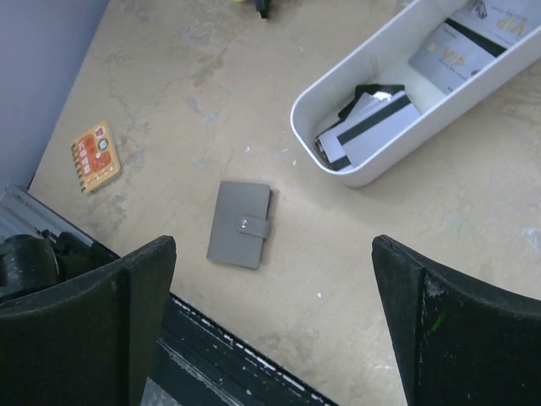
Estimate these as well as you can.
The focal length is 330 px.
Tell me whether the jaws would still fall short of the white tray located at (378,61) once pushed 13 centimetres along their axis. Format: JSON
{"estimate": true}

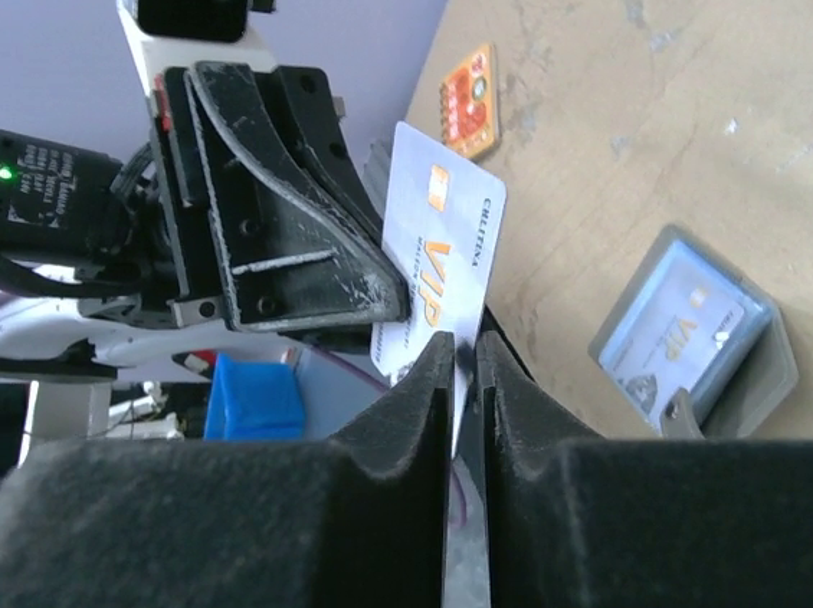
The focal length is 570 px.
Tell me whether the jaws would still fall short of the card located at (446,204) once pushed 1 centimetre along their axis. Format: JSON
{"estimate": true}

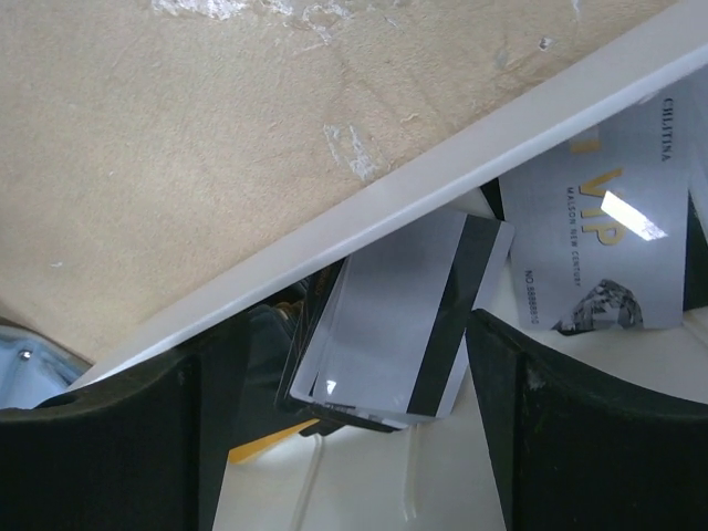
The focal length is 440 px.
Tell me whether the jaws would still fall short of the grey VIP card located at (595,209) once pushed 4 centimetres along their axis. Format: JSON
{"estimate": false}

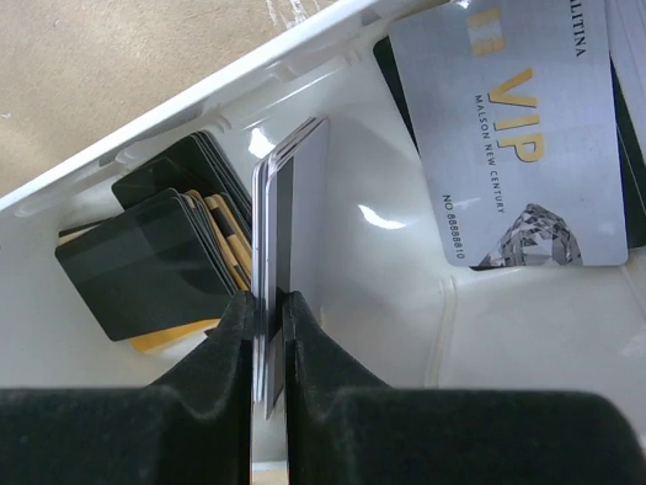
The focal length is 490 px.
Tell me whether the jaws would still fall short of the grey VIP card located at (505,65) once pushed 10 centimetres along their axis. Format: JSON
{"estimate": false}

